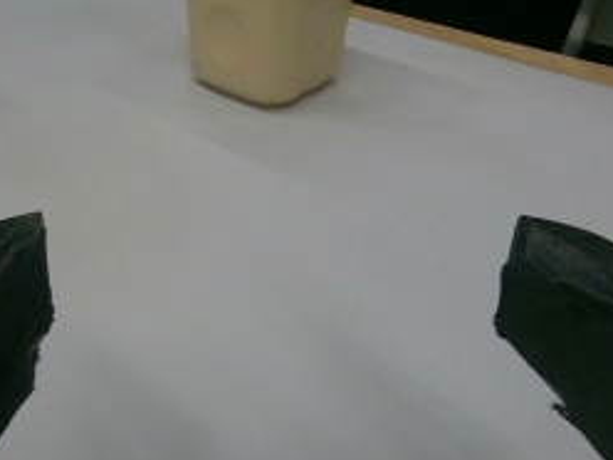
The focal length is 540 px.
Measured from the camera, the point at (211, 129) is 0.304 m away.
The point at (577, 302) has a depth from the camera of 0.080 m.
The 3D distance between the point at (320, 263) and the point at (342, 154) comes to 0.089 m.
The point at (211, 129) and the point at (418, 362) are 0.177 m apart.
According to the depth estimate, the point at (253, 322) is 0.199 m from the camera.
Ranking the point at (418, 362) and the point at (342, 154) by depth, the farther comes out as the point at (342, 154).
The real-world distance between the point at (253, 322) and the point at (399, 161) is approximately 0.137 m.
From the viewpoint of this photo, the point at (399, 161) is 0.295 m away.
